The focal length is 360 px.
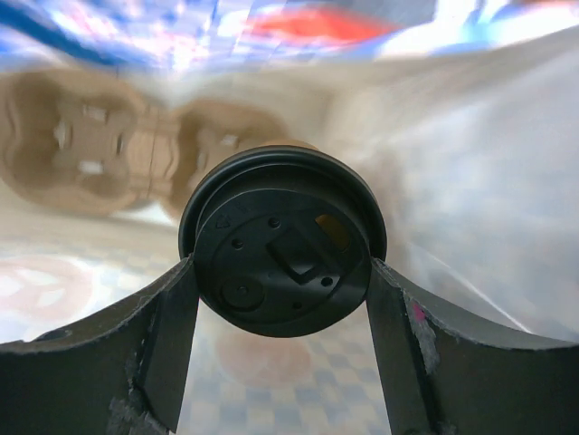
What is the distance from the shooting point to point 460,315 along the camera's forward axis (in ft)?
0.285

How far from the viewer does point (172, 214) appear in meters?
0.315

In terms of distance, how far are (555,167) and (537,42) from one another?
0.119 meters

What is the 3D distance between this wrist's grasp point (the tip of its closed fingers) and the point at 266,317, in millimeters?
23

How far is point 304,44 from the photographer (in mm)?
306

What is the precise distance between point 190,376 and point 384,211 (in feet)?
0.936

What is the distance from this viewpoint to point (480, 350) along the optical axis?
0.201 ft

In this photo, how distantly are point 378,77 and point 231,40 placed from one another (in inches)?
5.32

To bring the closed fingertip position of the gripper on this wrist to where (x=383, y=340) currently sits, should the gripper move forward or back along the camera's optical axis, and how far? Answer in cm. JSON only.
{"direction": "back", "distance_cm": 2.5}

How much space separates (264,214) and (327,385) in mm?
370

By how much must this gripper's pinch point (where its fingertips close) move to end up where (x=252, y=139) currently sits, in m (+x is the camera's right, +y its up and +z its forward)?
(-0.030, 0.092, 0.171)

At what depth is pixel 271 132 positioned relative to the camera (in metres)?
0.319

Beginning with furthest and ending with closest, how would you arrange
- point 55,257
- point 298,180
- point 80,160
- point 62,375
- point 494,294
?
point 494,294, point 55,257, point 80,160, point 298,180, point 62,375

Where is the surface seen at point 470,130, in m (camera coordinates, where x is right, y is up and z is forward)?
(0.182, 0.087, 0.350)

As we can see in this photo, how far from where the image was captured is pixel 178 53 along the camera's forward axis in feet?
0.969

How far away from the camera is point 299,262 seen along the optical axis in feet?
0.465

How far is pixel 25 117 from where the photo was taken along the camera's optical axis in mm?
263

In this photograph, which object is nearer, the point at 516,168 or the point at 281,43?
the point at 281,43

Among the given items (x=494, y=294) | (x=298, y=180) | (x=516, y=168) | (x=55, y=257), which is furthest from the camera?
(x=494, y=294)

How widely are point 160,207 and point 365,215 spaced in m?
0.245

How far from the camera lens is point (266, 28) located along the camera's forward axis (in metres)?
0.298

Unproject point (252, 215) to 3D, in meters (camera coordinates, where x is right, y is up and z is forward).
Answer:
(-0.013, 0.001, 0.132)

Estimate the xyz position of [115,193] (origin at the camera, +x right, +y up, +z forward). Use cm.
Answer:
(-14.6, 2.1, 29.9)

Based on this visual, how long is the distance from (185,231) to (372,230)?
0.078m

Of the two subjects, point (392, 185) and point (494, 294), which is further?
point (494, 294)

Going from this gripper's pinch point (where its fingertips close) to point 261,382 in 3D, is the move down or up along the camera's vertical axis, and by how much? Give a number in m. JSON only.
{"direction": "down", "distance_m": 0.174}

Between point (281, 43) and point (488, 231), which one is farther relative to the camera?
point (488, 231)
